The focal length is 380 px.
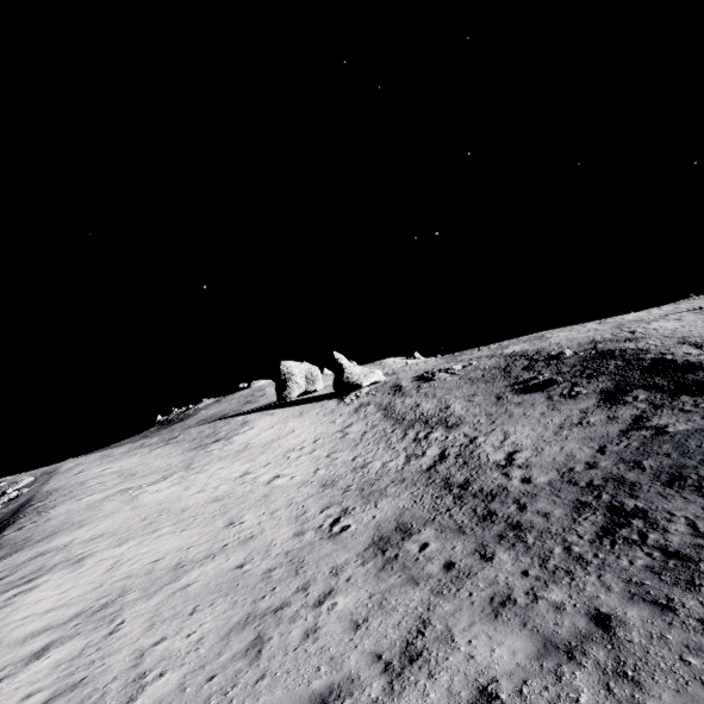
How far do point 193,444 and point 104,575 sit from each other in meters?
25.9

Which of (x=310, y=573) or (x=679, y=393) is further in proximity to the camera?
(x=679, y=393)

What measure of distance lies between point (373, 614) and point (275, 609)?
2.83 metres

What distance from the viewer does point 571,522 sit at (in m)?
11.4

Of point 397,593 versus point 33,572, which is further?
point 33,572

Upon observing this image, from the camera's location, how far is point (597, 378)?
29.4 m

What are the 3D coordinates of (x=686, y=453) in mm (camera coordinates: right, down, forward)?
(12022, 3701, 13997)

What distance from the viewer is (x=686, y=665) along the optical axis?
5418mm

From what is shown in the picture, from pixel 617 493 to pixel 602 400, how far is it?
14.5 meters

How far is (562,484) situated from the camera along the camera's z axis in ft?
48.7

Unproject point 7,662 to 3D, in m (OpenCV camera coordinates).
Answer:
(-8.57, 7.77, 9.11)

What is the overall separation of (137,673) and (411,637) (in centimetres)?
597

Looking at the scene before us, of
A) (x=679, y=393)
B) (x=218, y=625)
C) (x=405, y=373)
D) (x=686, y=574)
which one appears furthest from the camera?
(x=405, y=373)

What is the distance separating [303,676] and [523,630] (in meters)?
4.16

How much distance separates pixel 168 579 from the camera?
13.0 metres

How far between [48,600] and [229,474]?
15611mm

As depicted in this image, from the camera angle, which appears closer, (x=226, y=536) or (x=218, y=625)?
(x=218, y=625)

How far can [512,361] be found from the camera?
42877 mm

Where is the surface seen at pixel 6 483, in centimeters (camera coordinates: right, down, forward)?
(-3428, 1313, 3660)

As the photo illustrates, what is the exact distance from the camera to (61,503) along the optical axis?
25.6 m

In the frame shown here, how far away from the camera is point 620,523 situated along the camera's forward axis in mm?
10492

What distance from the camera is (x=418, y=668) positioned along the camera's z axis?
6.56 m

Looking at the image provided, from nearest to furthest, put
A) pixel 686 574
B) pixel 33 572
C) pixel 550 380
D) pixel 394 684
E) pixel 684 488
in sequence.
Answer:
pixel 394 684, pixel 686 574, pixel 684 488, pixel 33 572, pixel 550 380
